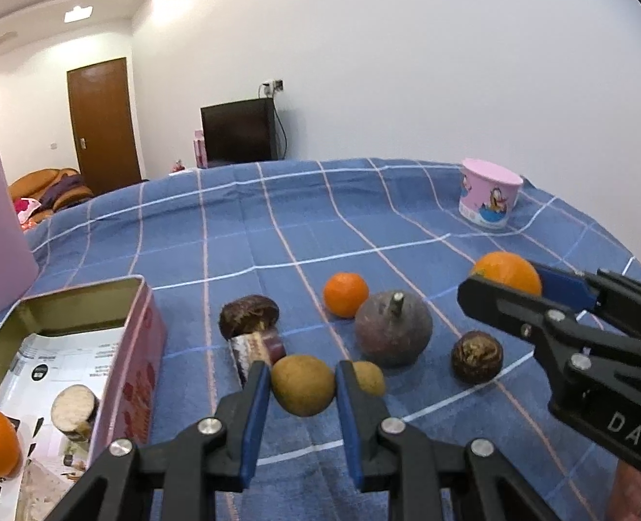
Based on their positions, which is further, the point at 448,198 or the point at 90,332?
the point at 448,198

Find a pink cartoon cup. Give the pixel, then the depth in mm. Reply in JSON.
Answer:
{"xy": [490, 198], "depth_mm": 377}

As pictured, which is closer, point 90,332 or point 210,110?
point 90,332

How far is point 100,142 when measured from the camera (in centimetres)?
299.1

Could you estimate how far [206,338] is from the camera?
0.20 metres

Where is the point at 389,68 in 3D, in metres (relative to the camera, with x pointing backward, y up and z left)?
(-1.053, 0.821, -0.300)

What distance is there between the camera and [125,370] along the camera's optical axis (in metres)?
0.12

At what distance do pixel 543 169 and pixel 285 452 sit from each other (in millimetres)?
1122

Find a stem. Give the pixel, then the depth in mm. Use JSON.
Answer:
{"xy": [397, 304], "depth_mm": 157}

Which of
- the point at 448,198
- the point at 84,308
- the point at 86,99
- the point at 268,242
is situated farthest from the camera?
the point at 86,99

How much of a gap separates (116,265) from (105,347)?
147 millimetres

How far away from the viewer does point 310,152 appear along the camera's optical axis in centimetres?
157.2

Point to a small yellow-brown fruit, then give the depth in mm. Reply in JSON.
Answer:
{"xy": [303, 384], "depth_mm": 105}

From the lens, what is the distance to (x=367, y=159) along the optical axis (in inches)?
18.30

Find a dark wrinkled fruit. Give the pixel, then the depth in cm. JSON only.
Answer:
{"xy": [476, 353], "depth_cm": 16.2}

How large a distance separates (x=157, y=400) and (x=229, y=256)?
0.591ft

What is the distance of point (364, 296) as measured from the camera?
0.709 ft

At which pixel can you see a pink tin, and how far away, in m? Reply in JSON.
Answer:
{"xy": [134, 351], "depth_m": 0.140}

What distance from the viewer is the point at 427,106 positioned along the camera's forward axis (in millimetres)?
1022

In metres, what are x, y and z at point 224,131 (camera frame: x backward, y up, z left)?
(-1.756, 0.866, 0.610)

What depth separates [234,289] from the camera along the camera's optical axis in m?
0.25

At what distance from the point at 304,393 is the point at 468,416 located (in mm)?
111
